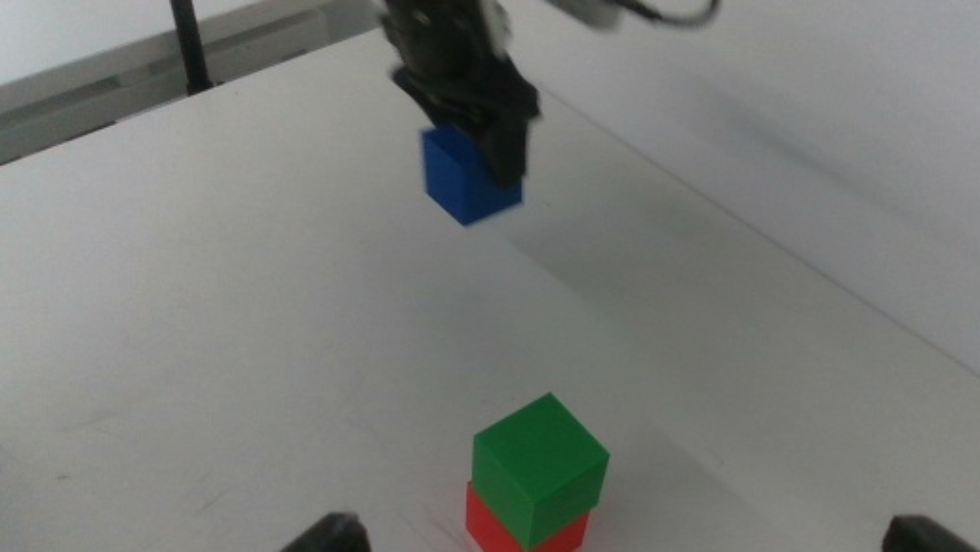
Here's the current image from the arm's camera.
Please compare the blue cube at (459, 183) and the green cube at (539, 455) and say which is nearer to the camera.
The green cube is in front.
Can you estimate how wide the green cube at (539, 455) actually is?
I'd say 65 millimeters.
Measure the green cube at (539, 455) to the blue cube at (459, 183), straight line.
Best guess: 214 millimeters.
